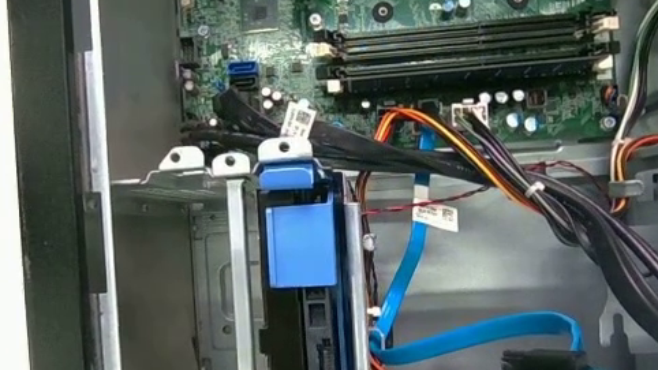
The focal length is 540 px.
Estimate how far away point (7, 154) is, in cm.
35.6
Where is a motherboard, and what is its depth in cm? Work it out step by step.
Pixel: (355, 2)
Opposite edges: (180, 16), (608, 16)
Size in the image = 608 - 180 = 428 px
True size ≈ 23.8 cm
Distance = focal length · true size / size in the image = 540 · 23.8 / 428 = 30.0 cm
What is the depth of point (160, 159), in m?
0.27
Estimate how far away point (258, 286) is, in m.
0.18
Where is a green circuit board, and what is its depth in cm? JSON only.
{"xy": [240, 15], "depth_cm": 31.9}
